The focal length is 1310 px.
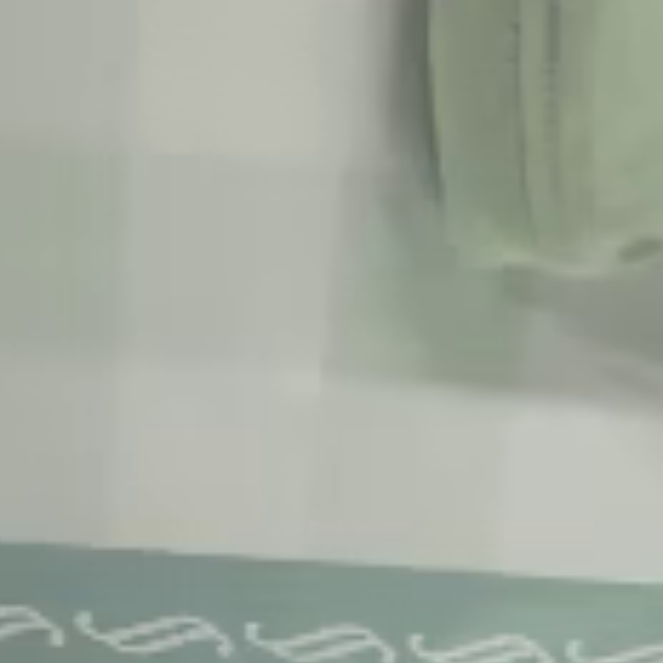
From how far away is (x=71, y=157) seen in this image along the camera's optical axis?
0.258 meters

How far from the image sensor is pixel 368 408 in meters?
0.277

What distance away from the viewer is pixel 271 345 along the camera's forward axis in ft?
0.891

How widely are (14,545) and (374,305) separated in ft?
0.303

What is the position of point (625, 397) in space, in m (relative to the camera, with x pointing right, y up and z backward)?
(0.063, -0.014, -0.282)

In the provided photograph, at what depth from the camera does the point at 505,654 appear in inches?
11.58

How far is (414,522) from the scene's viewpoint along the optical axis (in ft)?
0.933

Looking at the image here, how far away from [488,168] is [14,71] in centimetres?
9.1

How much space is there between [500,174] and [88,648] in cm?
13.5

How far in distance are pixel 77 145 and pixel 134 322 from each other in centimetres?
3.6

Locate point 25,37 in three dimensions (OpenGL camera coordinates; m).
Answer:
(-0.057, 0.054, -0.252)

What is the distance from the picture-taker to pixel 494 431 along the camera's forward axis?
0.281 m

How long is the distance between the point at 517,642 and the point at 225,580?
0.069 m

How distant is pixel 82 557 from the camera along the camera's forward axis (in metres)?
0.279

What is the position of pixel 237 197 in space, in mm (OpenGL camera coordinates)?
(-19, 26, -263)

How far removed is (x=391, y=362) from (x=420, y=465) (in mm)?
24

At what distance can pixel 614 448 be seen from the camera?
0.284 meters

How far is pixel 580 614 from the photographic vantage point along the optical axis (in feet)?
0.962
